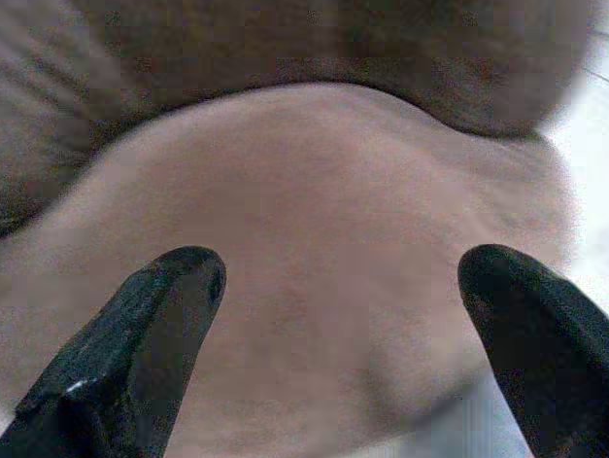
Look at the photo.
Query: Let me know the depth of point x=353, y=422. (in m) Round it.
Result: Estimated at 0.36 meters.
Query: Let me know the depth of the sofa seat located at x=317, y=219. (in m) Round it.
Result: Estimated at 0.43 meters.
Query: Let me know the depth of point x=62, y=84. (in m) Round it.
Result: Estimated at 0.53 meters.
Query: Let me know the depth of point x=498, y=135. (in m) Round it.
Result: Estimated at 0.51 meters.
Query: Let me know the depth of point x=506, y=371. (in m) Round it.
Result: Estimated at 0.08 meters.
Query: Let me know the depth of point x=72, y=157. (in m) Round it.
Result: Estimated at 0.57 meters.
